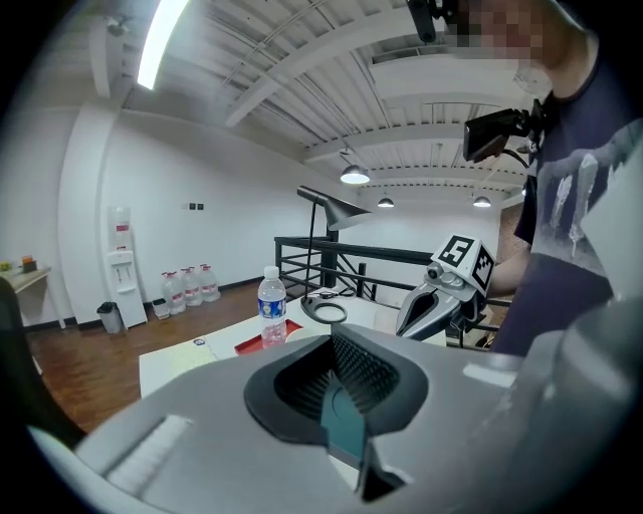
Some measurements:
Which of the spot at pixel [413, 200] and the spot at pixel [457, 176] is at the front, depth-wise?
spot at pixel [457, 176]
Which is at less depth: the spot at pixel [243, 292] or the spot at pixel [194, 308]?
spot at pixel [194, 308]
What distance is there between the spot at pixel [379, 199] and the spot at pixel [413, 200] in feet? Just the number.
3.4
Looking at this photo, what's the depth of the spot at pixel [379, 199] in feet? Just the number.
14.5
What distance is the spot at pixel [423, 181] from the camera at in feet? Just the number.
11.9
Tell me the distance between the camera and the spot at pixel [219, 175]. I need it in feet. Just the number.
6.1
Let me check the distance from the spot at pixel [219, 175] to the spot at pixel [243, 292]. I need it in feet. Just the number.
6.3
